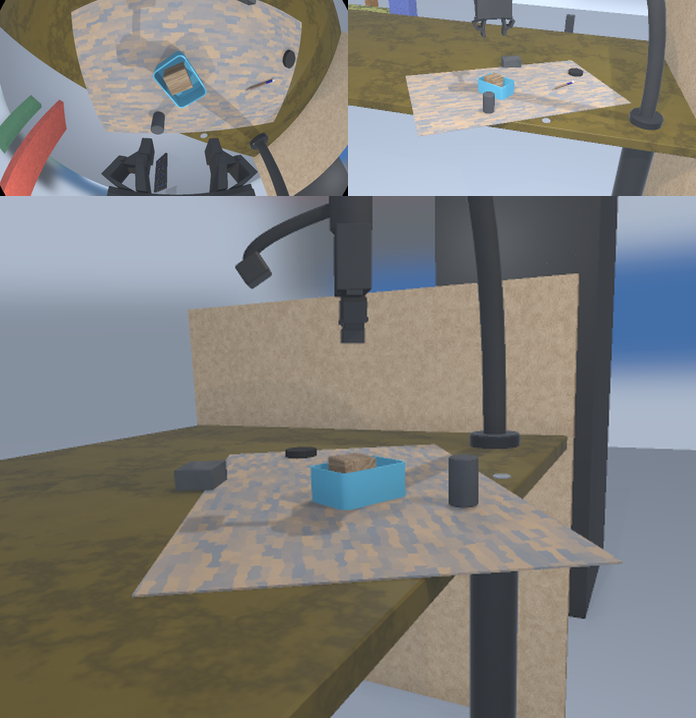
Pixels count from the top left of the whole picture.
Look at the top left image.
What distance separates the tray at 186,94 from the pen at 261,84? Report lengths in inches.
It comes to 8in.
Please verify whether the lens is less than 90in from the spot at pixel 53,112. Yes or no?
yes
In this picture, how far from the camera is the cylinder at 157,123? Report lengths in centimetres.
28cm.
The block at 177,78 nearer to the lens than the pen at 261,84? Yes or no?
yes
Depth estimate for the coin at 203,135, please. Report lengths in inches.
I'd estimate 15in.
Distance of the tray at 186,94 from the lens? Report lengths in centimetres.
28cm from the camera.
